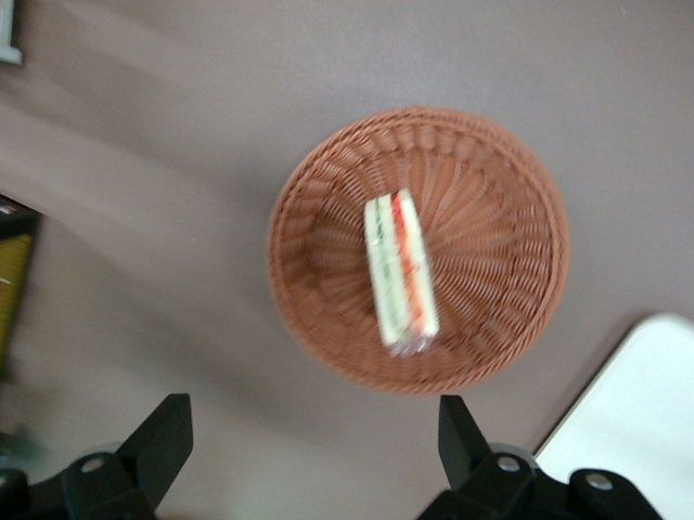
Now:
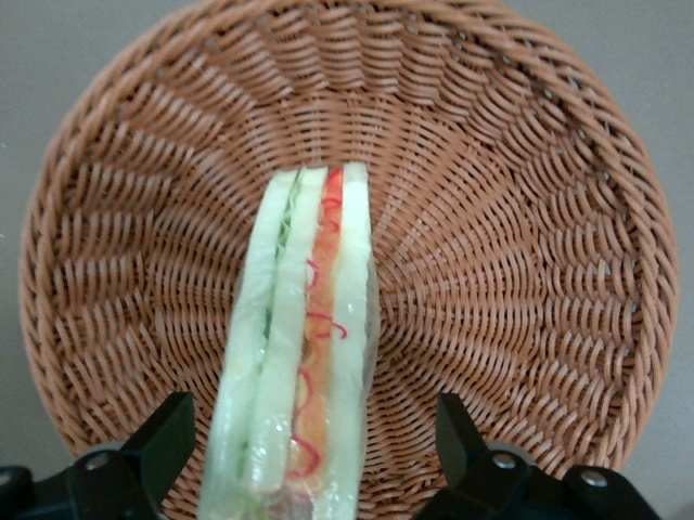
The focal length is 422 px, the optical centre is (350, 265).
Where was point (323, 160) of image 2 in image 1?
[385, 188]
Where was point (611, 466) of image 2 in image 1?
[554, 300]
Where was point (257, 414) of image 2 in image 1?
[394, 304]
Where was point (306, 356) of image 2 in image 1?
[405, 280]
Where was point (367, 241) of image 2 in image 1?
[417, 226]
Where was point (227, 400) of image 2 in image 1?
[380, 302]
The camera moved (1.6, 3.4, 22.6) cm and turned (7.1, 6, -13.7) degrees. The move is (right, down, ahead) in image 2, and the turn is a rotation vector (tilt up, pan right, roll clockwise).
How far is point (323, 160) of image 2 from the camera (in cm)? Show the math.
In image 1: (385, 188)
Lens distortion: small
With the camera's turn undone = (385, 188) rotated by (-7.1, -6, 13.7) degrees = (352, 246)
Shift in y = 246 - 160 = 86 px
Pixels from centre = 246 - 265 = -19 px
Depth = (focal length * move down - pixels from centre * move ahead) / shift = (422 * 3.4 - (-19) * 22.6) / 86 = (1434.8 - (-429.4)) / 86 = 1864.2 / 86 = 21.7 cm
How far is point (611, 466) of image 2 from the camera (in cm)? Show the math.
In image 1: (554, 300)
Lens distortion: small
With the camera's turn undone = (554, 300) rotated by (-7.1, -6, 13.7) degrees = (487, 392)
Shift in x = 487 - 611 = -124 px
Pixels from centre = 487 - 350 = 137 px
Depth = (focal length * move right - pixels from centre * move ahead) / shift = (422 * 1.6 - 137 * 22.6) / (-124) = (675.2 - 3096.2) / (-124) = -2421 / (-124) = 19.5 cm
